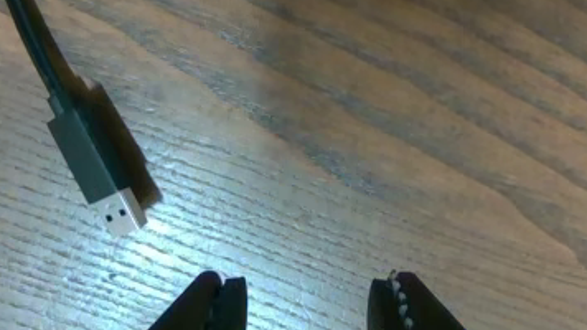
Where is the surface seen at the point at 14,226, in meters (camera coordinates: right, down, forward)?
(-0.087, 0.019, 0.171)

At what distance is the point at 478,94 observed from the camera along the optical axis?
0.529ft

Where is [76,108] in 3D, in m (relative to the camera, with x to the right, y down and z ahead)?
(-0.062, -0.017, 0.155)

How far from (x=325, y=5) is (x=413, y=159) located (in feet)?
0.178

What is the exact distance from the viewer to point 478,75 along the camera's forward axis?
0.160 meters

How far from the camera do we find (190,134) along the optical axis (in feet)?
0.538

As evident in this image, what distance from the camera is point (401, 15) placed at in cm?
15.6

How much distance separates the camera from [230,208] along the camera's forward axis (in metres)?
0.170

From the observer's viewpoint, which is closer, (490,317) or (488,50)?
(488,50)

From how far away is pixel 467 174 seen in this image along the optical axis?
167 mm

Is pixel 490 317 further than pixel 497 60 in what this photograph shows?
Yes

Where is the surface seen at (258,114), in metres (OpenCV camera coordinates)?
(-0.011, -0.015, 0.163)

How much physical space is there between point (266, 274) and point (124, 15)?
0.091 meters

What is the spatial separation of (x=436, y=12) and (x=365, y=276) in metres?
0.086

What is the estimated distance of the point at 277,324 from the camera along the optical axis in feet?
0.588

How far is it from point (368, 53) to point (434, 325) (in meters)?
0.100

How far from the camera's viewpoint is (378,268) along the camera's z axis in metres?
0.175

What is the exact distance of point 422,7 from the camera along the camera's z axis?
155mm

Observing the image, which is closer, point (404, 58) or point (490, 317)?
point (404, 58)
